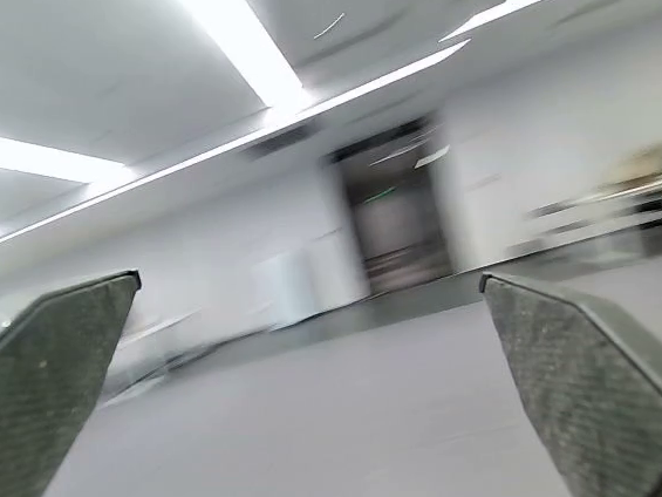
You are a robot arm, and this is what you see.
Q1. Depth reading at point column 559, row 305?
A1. 77 millimeters

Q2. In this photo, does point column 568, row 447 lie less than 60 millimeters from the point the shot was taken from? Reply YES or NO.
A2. NO

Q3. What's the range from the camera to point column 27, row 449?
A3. 74 millimeters

